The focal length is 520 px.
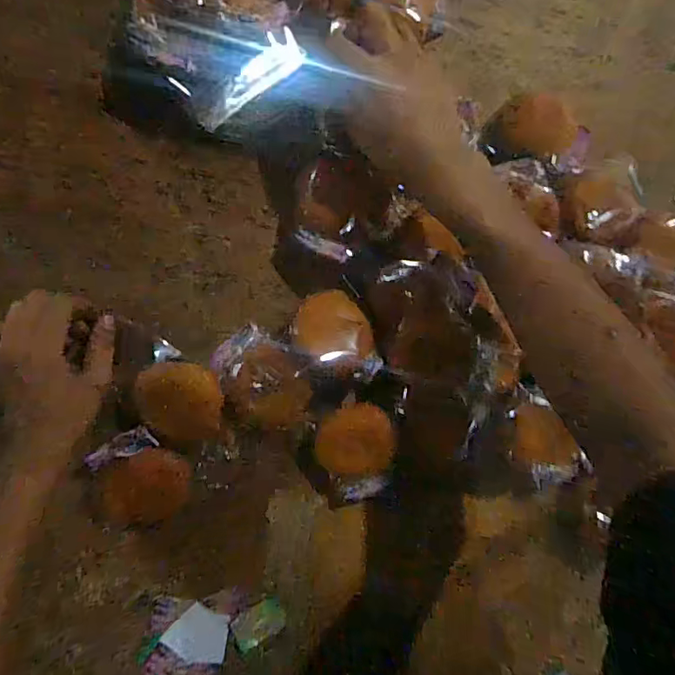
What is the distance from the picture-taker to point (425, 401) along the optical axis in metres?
0.508

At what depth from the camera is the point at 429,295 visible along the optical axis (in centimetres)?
47.3

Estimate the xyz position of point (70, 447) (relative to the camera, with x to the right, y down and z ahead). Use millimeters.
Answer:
(-238, 98, 458)

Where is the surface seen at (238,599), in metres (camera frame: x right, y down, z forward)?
(-0.101, 0.268, 0.526)

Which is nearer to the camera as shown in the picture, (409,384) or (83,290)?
(83,290)

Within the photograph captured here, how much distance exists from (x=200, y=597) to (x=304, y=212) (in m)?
0.395

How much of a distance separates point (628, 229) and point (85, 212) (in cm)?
49.7

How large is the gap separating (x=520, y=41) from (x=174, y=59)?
1.069 ft

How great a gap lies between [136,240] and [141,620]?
36.7 cm

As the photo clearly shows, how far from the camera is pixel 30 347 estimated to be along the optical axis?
43.6 centimetres

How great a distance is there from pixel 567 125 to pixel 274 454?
0.429m

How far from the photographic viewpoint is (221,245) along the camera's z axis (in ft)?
1.584

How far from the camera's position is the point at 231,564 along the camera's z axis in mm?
525

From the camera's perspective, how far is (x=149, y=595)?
20.00 inches

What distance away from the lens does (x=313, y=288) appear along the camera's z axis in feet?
1.595

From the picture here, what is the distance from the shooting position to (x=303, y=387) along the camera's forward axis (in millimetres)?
499

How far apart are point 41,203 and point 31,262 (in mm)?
51

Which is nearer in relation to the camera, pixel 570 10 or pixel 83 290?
pixel 83 290

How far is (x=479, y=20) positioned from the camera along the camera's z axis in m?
0.495

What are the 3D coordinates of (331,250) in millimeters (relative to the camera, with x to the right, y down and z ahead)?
(-5, -79, 468)

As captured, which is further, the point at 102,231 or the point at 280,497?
the point at 280,497
